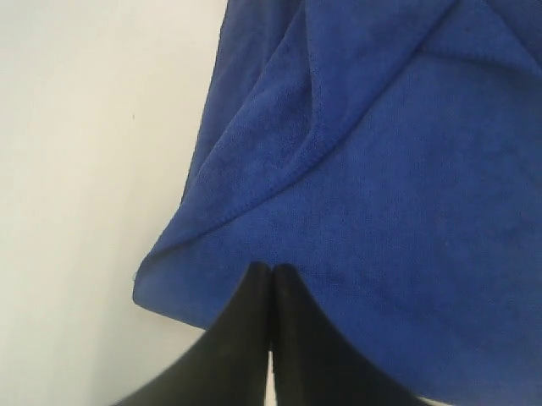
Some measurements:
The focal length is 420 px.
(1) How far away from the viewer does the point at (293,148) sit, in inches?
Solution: 11.6 inches
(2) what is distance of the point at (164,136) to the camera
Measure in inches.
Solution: 14.8 inches
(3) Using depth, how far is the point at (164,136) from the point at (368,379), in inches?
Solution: 13.3 inches
